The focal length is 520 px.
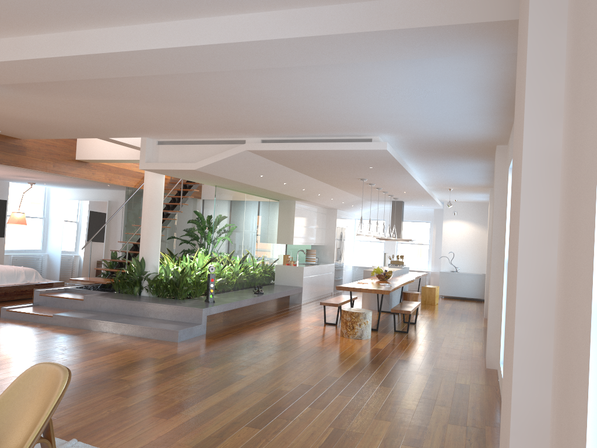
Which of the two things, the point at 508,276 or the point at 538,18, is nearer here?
the point at 538,18

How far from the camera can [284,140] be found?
6.62m

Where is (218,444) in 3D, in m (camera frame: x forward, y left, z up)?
(3.54, 0.55, -1.51)

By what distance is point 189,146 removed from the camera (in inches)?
277

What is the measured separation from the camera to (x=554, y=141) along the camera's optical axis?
1.81m

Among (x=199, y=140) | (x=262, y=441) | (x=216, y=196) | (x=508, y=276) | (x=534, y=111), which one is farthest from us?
(x=216, y=196)

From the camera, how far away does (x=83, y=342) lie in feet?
21.0

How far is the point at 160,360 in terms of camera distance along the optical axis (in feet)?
18.8

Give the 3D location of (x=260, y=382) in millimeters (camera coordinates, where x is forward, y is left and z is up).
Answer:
(5084, 376, -1562)

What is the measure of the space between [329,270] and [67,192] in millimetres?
6941

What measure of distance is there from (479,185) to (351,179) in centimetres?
301

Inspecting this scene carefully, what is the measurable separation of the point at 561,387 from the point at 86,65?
3.66 metres

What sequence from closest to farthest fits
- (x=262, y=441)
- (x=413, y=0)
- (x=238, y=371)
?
(x=413, y=0) < (x=262, y=441) < (x=238, y=371)

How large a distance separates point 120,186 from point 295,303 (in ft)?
15.1

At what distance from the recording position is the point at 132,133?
687 centimetres

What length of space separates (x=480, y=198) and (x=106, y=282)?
9130mm

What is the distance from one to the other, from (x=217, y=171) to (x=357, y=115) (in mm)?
2671

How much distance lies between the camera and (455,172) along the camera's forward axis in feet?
29.1

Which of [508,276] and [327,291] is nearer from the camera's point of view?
[508,276]

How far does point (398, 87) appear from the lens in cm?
418

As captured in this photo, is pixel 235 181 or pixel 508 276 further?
pixel 235 181

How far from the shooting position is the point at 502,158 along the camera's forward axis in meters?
6.29

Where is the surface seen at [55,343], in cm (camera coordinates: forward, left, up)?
(625, 294, -145)
